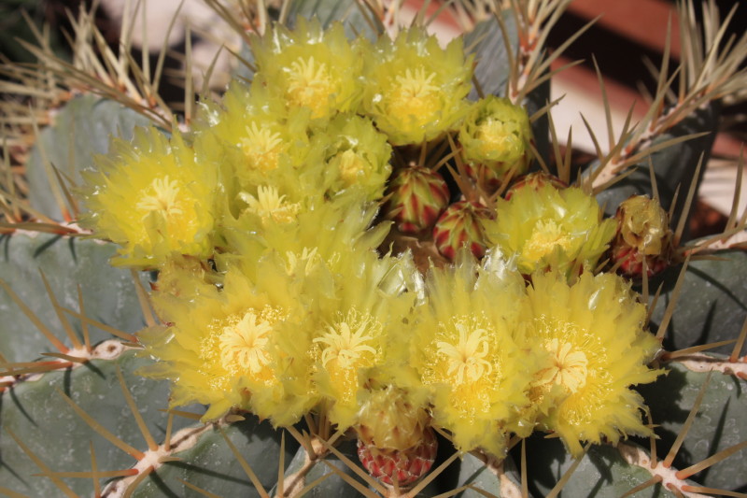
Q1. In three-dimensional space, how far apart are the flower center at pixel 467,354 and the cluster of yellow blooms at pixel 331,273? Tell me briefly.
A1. Somewhere around 4.2 centimetres.

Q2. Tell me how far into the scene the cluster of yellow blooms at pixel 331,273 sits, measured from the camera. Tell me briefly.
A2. Depth: 26.6 centimetres.

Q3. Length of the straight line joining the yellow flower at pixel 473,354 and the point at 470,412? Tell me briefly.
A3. Somewhere around 1.5 centimetres.

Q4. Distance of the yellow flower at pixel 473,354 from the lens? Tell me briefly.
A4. 25.6 centimetres, roughly.

